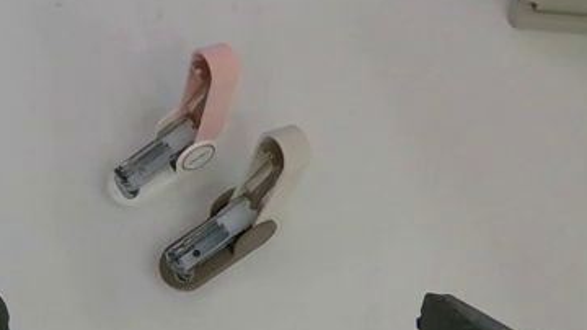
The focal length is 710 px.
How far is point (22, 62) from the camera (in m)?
0.45
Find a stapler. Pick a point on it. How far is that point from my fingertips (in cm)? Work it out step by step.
Where the fingertips would meet: at (213, 312), depth: about 14.9 cm
Stapler: at (235, 232), depth: about 36.6 cm
Ahead = object depth - fingertip depth = 36.6 - 14.9 = 21.7 cm
Right of the fingertips: about 0.8 cm
Down from the fingertips: about -1.6 cm
Straight-line distance = sqrt(ahead^2 + right^2 + down^2) = sqrt(21.7^2 + 0.8^2 + (-1.6)^2) = 21.8 cm
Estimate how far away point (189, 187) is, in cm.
40.0
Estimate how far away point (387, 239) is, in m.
0.37
